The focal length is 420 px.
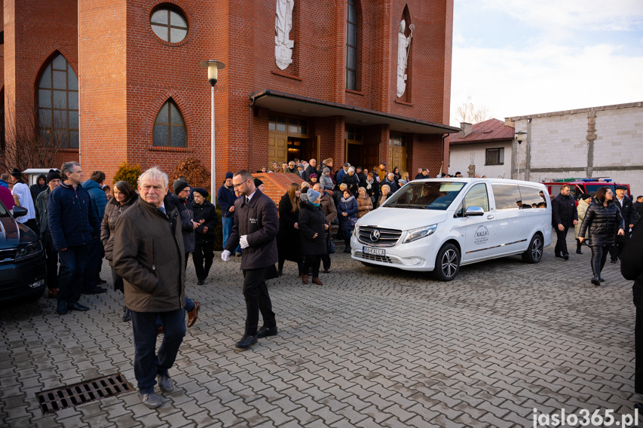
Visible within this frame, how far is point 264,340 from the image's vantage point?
16.5 ft

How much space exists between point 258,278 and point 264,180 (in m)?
9.36

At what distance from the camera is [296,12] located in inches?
725

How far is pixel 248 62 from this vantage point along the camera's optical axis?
16.0 metres

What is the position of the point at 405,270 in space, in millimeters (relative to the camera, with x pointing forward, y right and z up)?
(8710, 1755, -1178)

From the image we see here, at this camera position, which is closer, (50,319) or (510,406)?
(510,406)

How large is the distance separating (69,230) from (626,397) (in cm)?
695

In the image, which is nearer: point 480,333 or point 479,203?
point 480,333

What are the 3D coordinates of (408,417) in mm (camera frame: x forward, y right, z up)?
(3340, 698, -1634)

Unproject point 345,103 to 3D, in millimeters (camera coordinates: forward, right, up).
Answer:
(20099, 1168, 5341)

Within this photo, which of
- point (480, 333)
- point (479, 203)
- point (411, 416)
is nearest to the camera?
point (411, 416)

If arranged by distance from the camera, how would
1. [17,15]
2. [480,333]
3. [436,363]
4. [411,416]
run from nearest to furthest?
1. [411,416]
2. [436,363]
3. [480,333]
4. [17,15]

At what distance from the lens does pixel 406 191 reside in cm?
963

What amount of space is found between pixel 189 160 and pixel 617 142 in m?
32.1

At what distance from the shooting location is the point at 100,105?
15.2 m

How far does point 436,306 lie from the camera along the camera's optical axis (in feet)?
21.4

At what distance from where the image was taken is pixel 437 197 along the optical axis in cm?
888

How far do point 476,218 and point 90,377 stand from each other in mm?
7448

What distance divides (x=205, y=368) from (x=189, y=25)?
49.1ft

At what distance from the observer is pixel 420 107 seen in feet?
77.7

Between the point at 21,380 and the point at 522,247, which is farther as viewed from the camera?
the point at 522,247

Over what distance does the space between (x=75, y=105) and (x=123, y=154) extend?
6.83 meters

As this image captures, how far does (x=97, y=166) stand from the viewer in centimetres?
1537
